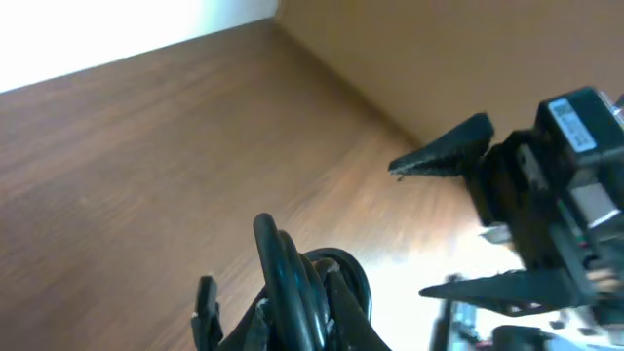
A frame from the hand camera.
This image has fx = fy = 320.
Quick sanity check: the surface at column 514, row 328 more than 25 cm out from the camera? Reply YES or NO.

YES.

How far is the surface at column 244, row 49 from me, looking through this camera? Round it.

76 cm.

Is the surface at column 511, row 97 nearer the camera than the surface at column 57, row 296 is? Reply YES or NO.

NO.

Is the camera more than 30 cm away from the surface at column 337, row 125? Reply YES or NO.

YES.

